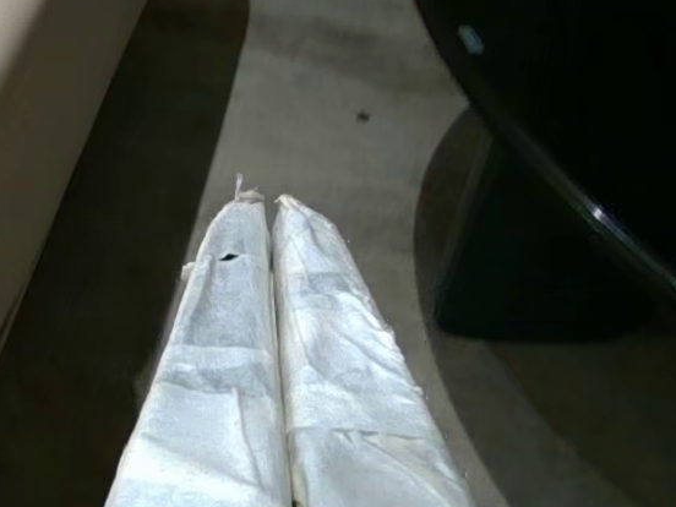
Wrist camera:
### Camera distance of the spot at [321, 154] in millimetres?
1069 mm

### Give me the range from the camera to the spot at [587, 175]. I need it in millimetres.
478 mm

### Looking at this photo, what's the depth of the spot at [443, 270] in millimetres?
856 mm

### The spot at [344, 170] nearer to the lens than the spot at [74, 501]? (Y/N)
N

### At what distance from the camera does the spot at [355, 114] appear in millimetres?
1137 mm

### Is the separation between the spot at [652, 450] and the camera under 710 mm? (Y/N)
N

